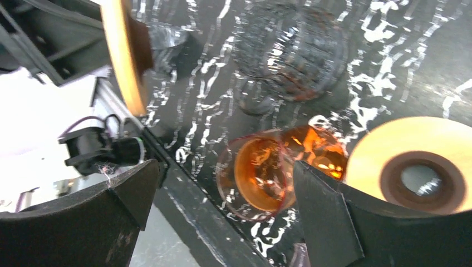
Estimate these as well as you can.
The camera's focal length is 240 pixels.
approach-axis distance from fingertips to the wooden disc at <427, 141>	4.4 cm
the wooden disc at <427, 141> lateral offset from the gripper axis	17.3 cm to the right
